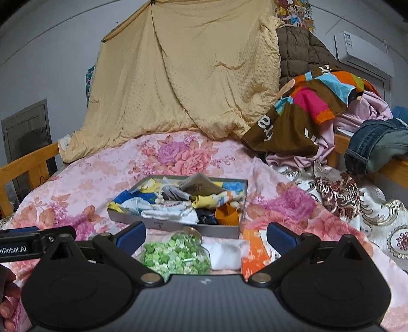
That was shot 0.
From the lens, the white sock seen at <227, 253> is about 12.6 inches away.
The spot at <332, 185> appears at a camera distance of 15.0 inches.
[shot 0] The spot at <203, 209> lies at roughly 17.0 inches from the camera.
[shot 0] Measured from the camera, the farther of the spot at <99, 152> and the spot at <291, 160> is the spot at <99, 152>.
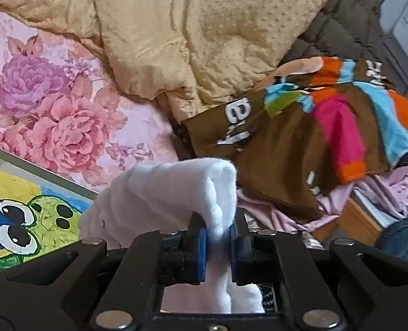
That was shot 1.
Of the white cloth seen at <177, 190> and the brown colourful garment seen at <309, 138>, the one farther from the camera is the brown colourful garment.
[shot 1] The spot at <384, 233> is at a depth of 22.1 inches.
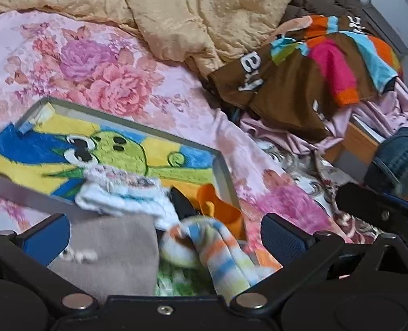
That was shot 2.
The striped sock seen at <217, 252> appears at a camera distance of 9.9 inches.
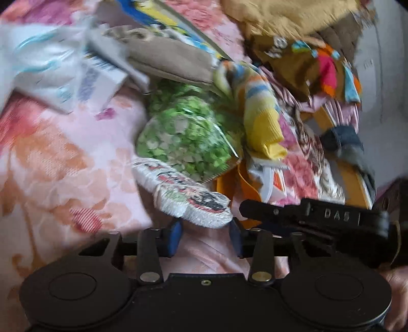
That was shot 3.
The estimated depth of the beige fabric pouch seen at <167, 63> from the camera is 6.2 inches.
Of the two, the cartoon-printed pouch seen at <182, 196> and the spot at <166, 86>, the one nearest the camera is the cartoon-printed pouch seen at <182, 196>.
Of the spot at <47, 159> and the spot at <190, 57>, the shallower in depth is the spot at <47, 159>.
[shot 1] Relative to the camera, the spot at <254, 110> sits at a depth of 28.3 inches.
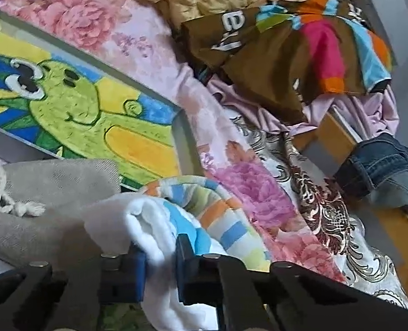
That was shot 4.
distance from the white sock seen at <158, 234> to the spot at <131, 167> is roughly 10.6 inches
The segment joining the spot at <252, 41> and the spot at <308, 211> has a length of 14.9 inches.
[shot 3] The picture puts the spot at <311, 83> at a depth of 21.4 inches.
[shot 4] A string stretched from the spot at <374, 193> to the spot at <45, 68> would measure 22.4 inches.
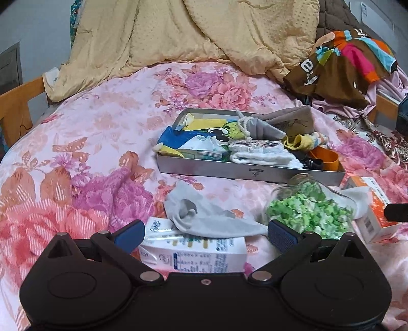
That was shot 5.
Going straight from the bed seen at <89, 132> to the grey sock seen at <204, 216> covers 9.6 inches.
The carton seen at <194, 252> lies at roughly 6.8 inches from the camera.
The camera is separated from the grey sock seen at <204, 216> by 7.8 inches.
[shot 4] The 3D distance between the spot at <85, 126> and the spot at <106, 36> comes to 10.1 inches.
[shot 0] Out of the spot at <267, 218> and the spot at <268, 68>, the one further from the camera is the spot at <268, 68>.
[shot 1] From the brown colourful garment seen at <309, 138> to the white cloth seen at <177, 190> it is 21.3 inches.
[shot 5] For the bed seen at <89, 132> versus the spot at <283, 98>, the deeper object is the spot at <283, 98>.
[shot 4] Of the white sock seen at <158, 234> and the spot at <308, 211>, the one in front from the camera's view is the white sock seen at <158, 234>.
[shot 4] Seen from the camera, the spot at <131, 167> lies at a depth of 15.3 inches.
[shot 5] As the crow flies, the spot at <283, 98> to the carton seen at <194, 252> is 24.6 inches.
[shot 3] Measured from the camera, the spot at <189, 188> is 5.9 inches away.
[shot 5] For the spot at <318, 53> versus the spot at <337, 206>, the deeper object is the spot at <318, 53>.
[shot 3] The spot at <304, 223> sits 5.1 inches from the camera.
